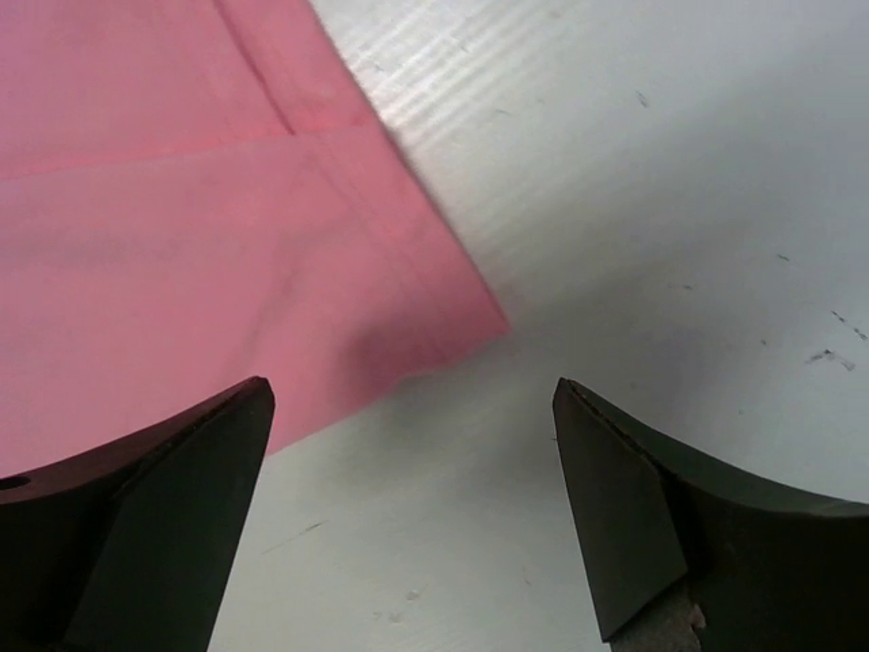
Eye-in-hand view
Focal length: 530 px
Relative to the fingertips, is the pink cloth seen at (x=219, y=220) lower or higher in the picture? Higher.
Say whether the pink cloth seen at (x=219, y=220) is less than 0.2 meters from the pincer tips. Yes.
